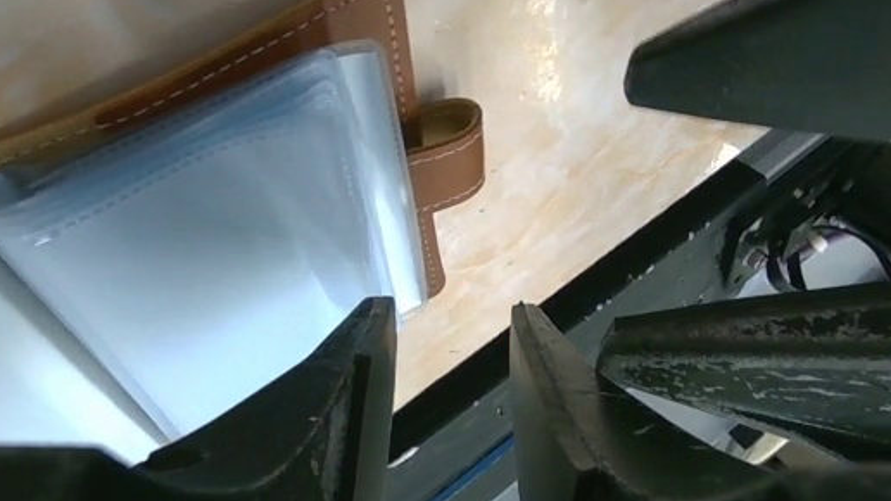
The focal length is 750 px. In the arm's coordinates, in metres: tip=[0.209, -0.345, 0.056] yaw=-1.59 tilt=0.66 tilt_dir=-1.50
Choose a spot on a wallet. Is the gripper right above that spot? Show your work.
Wallet: at (16, 317)
Where the gripper would land: (377, 248)
Offset right in the picture ≈ -0.066 m
Offset up in the picture ≈ 0.021 m (measured parallel to the ground, though from here the point appears below the landing spot)
Picture right, in the arm's axes = (cos(yaw), sin(yaw)) = (cos(-1.59), sin(-1.59)) = (-0.019, -1.000)
Picture up, in the arm's axes = (-sin(yaw), cos(yaw)) = (1.000, -0.019)
Move = offset right × picture right + offset up × picture up = -0.066 × (-0.019, -1.000) + 0.021 × (1.000, -0.019) = (0.022, 0.066) m
Target = tip + move = (0.209, -0.345) + (0.022, 0.066) = (0.231, -0.279) m
Distance to move = √(0.022² + 0.066²) = 0.070 m
Lined up (within 0.02 m)? 0.070 ≥ 0.02, so no
